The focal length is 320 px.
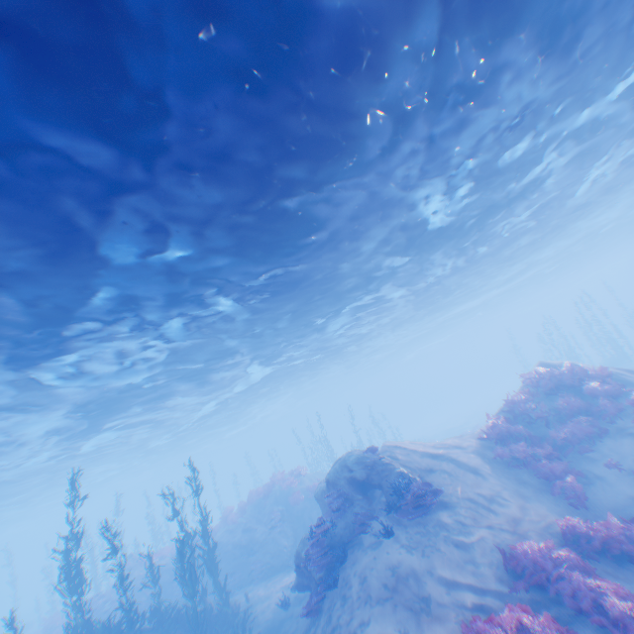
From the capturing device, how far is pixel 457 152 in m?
11.2

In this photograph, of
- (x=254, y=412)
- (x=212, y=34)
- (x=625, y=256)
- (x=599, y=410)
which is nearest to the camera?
(x=212, y=34)

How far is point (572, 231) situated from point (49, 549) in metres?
63.7

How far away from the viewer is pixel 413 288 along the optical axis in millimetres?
24094

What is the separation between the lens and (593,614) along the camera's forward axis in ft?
21.3

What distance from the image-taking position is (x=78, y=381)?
15.3 metres

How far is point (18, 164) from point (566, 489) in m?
16.9

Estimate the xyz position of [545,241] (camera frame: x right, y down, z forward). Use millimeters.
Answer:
(19685, -6533, 27328)

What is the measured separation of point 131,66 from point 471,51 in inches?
304

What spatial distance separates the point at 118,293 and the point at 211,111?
274 inches

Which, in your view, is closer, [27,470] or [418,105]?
[418,105]

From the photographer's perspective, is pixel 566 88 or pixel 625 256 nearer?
pixel 566 88

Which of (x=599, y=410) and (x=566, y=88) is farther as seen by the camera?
(x=599, y=410)

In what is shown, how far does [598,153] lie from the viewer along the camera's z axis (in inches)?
627

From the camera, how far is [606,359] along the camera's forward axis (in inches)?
1497

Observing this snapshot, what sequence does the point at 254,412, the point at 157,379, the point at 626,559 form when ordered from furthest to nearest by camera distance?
1. the point at 254,412
2. the point at 157,379
3. the point at 626,559

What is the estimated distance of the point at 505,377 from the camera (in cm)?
7588

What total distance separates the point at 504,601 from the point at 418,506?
3.16 metres

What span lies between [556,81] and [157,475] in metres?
94.9

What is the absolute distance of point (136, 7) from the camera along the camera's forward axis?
189 inches

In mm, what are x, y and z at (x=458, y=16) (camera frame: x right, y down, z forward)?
(3081, -6561, 6918)

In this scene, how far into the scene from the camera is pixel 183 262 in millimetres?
10539

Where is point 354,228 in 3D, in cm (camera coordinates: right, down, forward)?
(152, -363, 1296)
